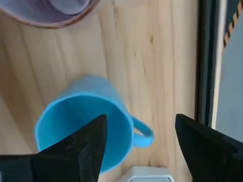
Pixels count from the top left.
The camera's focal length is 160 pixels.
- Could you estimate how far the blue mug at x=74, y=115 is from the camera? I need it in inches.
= 9.3
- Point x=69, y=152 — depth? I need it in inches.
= 2.4
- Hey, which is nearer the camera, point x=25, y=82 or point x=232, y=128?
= point x=25, y=82
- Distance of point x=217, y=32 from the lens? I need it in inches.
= 8.4
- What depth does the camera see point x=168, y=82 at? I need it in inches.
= 9.6
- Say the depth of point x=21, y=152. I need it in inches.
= 9.9
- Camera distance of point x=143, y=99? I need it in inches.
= 9.8
